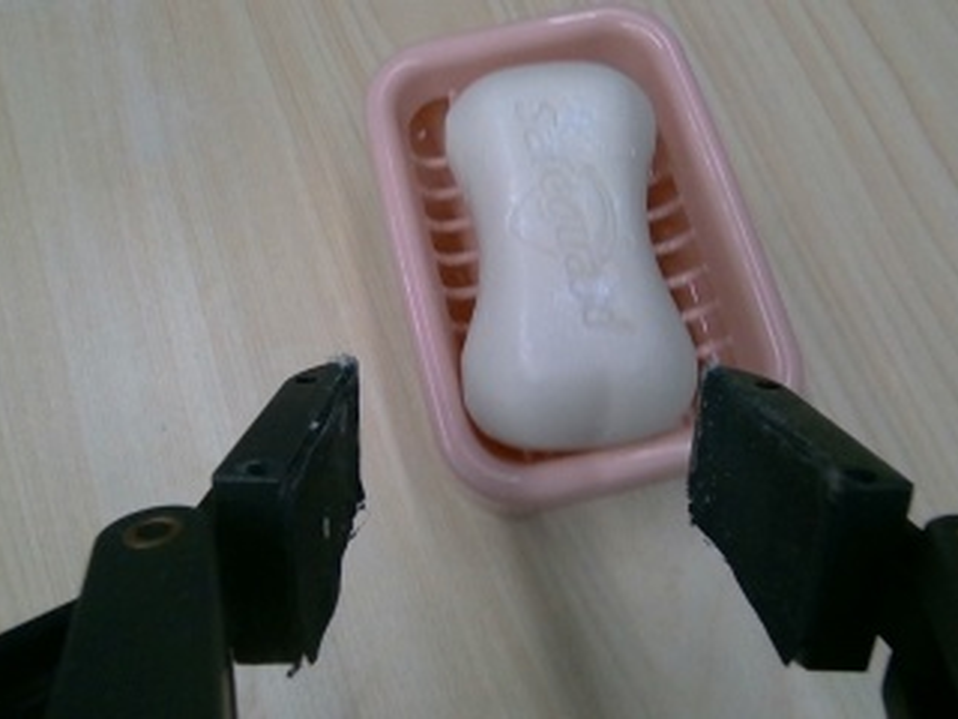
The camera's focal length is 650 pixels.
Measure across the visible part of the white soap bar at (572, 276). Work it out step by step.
Actual size ≈ 8.9 cm
Edges: (559, 63), (584, 449)
Apparent size = sqrt((584 - 559)^2 + (449 - 63)^2) = 387 px
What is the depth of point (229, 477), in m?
0.067
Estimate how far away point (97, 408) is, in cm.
18.1
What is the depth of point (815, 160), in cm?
19.4
